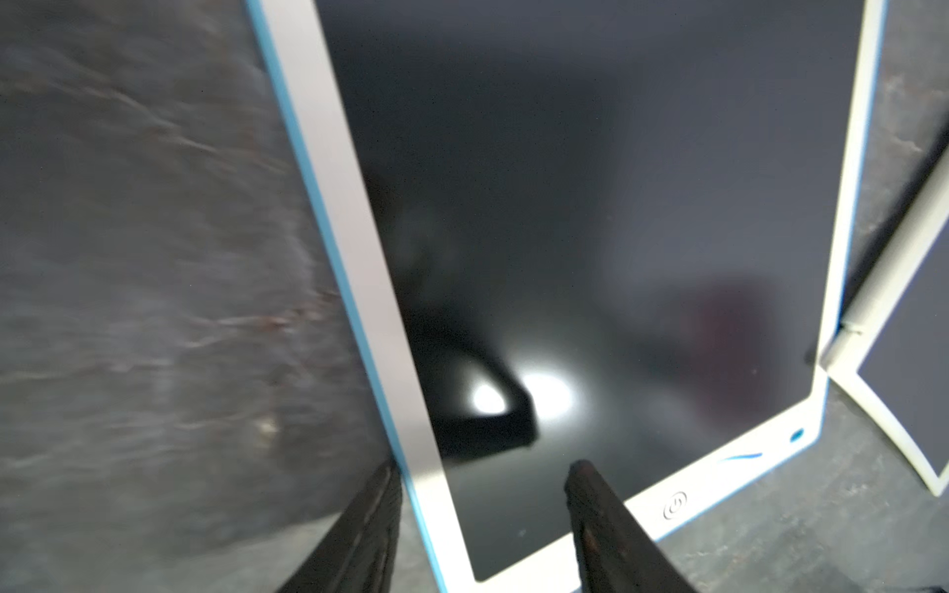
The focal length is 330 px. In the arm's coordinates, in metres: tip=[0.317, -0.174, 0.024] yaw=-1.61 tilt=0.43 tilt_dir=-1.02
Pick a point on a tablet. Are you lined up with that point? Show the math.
Tablet: at (584, 215)
Spot straight below the gripper: (468, 464)
Offset right in the picture: about 0.034 m
Offset up in the picture: about 0.069 m
Picture right, in the arm's axes = (cos(yaw), sin(yaw)) = (cos(-1.61), sin(-1.61)) = (-0.039, -0.999)
Picture up, in the arm's axes = (-sin(yaw), cos(yaw)) = (0.999, -0.039)
Move = offset right * picture right + offset up * picture up = 0.034 * (-0.039, -0.999) + 0.069 * (0.999, -0.039) = (0.068, -0.037) m
Goal = tip + move = (0.317, -0.174) + (0.068, -0.037) = (0.385, -0.211) m
Length of the move = sqrt(0.068^2 + (-0.037)^2) = 0.077 m
Lined up (within 0.02 m)? 0.077 >= 0.02, so no
